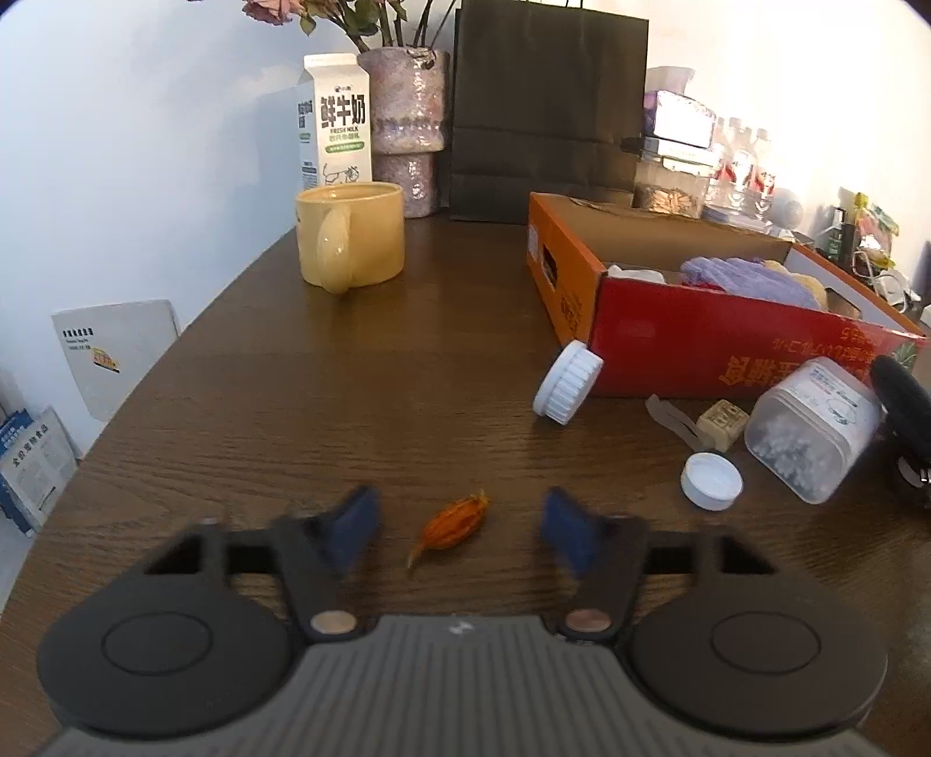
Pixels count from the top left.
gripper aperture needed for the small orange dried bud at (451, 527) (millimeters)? 14 mm.
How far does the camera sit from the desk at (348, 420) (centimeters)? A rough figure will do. 22 cm.
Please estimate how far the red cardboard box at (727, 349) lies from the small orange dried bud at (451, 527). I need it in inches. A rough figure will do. 7 in.
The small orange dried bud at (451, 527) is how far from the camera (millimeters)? 154 mm.
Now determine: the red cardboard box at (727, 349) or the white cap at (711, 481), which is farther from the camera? The red cardboard box.
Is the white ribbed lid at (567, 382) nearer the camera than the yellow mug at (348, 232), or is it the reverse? The white ribbed lid.
